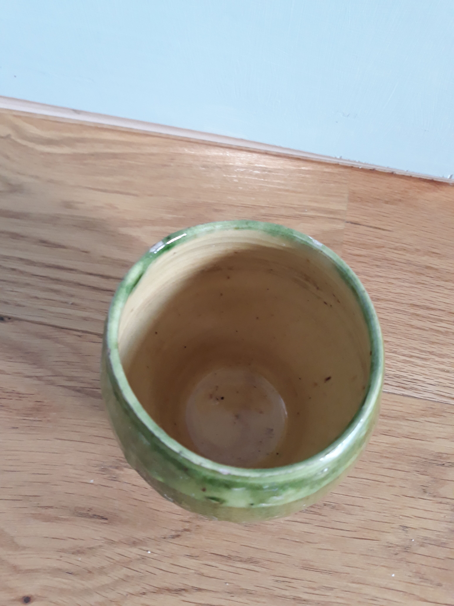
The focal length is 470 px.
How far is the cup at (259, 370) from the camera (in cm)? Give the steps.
Edge pixels: (242, 220), (242, 521)
Real span ≈ 14.4 cm
Apparent span = 521 - 220 = 301 px
Distance = focal length * real span / apparent span = 470 * 14.4 / 301 = 22.5 cm
